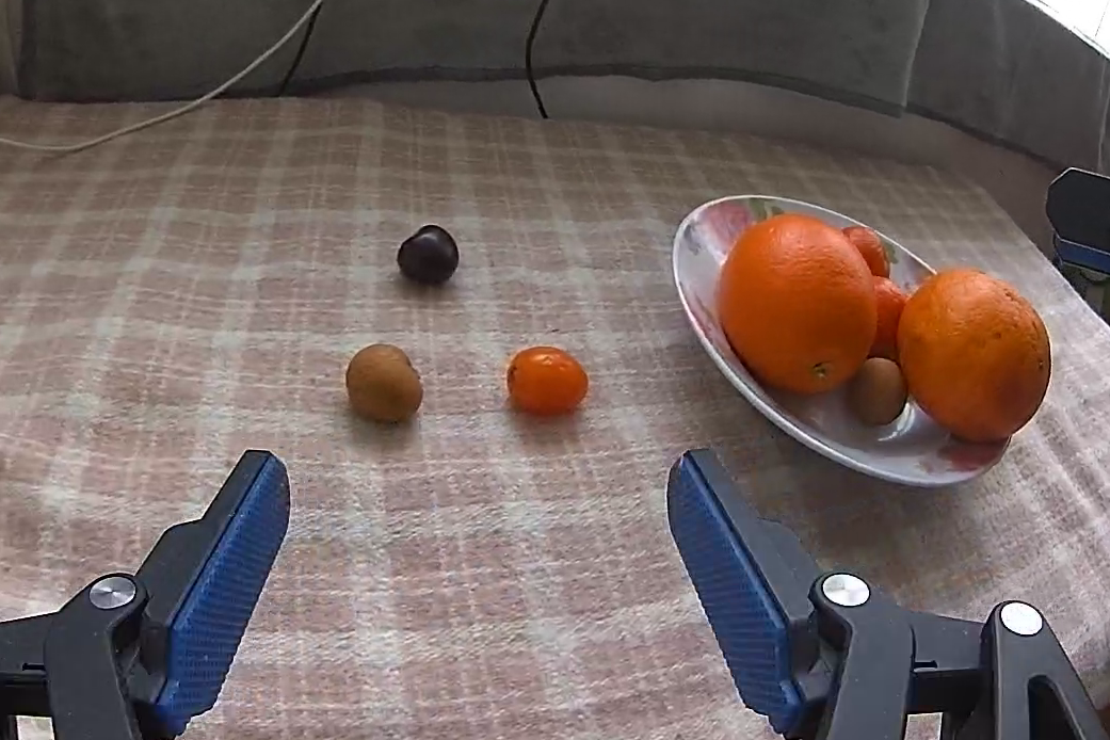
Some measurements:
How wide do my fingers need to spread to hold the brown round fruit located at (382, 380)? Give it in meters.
0.024 meters.

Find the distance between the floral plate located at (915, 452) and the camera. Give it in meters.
0.213 meters.

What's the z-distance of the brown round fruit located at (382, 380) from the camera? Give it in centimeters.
21.0 centimeters.

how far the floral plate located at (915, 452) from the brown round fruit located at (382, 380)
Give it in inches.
8.2 inches.

